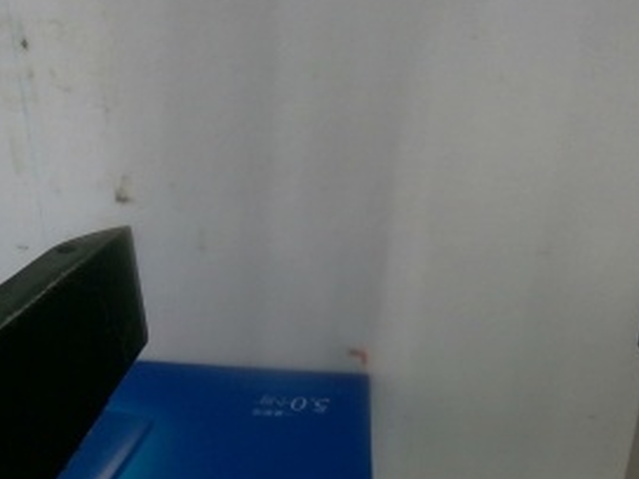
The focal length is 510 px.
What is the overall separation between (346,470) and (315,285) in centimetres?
8.4

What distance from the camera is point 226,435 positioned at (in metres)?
0.210

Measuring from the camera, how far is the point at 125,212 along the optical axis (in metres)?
0.240

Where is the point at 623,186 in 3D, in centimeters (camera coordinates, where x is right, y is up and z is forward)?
(13.6, 2.4, 22.0)

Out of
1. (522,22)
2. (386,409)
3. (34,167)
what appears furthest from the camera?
(386,409)

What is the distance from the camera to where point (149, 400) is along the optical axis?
0.757 ft

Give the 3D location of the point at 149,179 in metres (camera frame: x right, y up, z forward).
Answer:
(-0.078, 0.027, 0.235)

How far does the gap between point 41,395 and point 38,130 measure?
197mm

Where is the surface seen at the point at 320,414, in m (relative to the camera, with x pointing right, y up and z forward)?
(0.001, -0.077, 0.225)

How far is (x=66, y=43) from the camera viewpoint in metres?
0.219

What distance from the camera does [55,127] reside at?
23.1cm

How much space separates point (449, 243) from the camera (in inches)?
9.19

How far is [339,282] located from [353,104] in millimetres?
83

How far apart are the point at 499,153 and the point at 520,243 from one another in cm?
4.3

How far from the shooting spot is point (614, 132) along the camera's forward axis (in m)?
0.214

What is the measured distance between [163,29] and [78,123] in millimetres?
58

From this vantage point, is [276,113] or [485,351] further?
[485,351]

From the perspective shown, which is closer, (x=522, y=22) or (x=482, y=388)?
(x=522, y=22)

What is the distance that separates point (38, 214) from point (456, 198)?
0.642 feet

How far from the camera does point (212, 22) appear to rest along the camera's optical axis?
212mm

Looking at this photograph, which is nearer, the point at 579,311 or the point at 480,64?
the point at 480,64

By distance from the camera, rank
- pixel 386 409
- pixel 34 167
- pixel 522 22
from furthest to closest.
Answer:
1. pixel 386 409
2. pixel 34 167
3. pixel 522 22

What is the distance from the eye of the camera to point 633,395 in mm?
252
